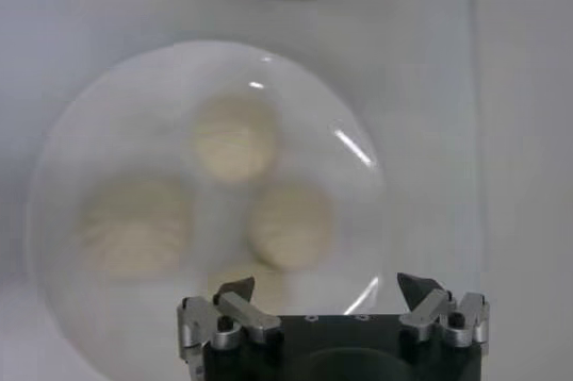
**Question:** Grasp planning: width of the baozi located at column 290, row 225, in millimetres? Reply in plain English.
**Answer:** The estimated width of the baozi located at column 290, row 225 is 84 mm.

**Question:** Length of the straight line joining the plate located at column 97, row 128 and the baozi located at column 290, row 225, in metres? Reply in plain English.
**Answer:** Going straight from the plate located at column 97, row 128 to the baozi located at column 290, row 225 covers 0.179 m.

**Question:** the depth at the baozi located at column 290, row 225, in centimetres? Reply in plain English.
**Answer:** From where the picture was taken, the baozi located at column 290, row 225 is about 34.0 cm away.

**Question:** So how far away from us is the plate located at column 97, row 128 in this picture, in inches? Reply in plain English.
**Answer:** From the viewpoint of this photo, the plate located at column 97, row 128 is 10.4 in away.

